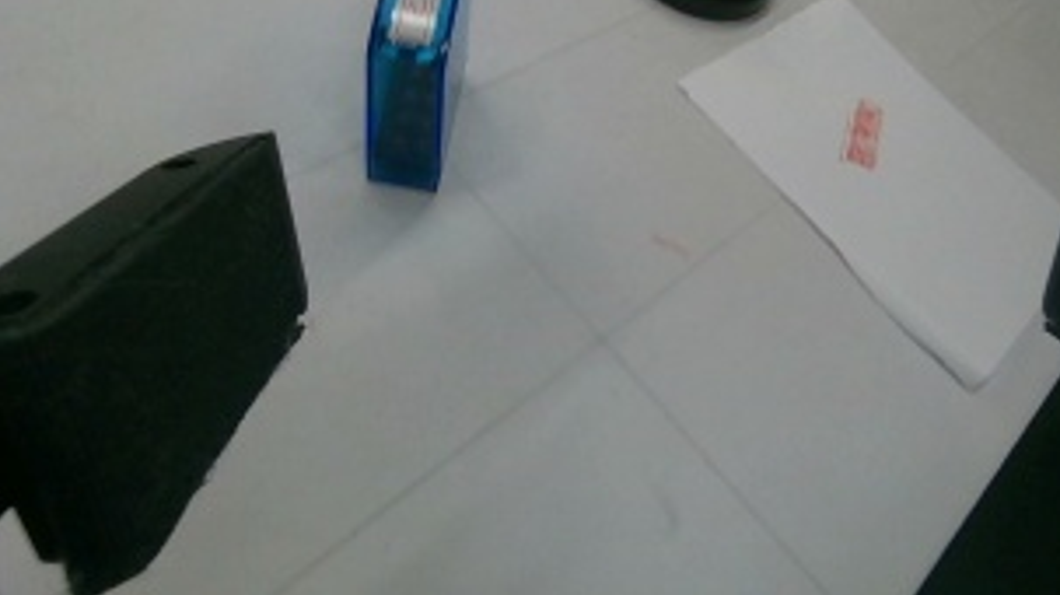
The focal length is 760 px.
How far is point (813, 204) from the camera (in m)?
0.27
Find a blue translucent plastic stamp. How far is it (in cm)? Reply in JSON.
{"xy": [418, 33], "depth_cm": 18.5}
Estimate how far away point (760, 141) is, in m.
0.28
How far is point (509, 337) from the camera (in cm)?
20.9
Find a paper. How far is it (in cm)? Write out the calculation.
Location: (925, 204)
Opposite edges: (758, 42), (1032, 317)
Size in pixels = √((1032 - 758)² + (317 - 42)²) = 388 px
Actual size ≈ 14.5 cm
Distance from the camera = focal length · actual size / size in pixels = 760 · 14.5 / 388 = 28.4 cm
